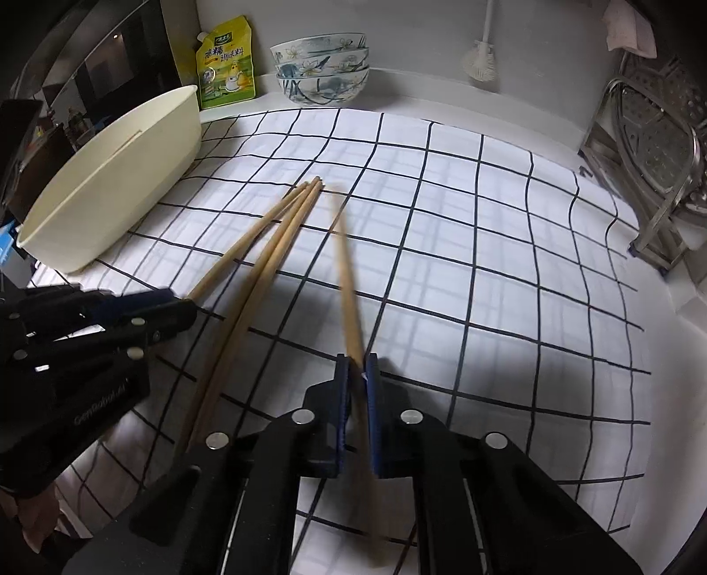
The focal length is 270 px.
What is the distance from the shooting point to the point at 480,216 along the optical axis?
0.592 feet

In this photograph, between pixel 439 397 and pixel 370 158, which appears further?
pixel 370 158

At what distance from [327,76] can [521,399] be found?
337 millimetres

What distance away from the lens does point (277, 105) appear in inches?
12.53

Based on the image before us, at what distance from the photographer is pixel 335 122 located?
0.749 ft

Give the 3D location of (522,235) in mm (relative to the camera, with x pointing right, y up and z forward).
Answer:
(125, 50, 171)

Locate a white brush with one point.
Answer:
(482, 58)

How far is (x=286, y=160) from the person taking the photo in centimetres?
22.1

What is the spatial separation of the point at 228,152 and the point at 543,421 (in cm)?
35.1

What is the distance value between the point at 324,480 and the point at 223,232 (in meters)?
0.172

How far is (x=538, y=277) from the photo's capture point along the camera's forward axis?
0.151 meters

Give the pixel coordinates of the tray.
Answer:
(111, 186)

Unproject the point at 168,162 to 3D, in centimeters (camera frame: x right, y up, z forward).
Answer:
(-17.4, 12.9, 18.3)

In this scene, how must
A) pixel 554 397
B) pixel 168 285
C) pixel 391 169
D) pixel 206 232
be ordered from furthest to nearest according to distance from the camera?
pixel 391 169
pixel 206 232
pixel 168 285
pixel 554 397

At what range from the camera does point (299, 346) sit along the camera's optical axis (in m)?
0.136

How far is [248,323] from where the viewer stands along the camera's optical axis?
142mm

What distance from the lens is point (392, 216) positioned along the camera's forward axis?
179mm

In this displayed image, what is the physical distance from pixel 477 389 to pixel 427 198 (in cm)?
13.9

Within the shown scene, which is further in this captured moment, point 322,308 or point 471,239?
point 471,239
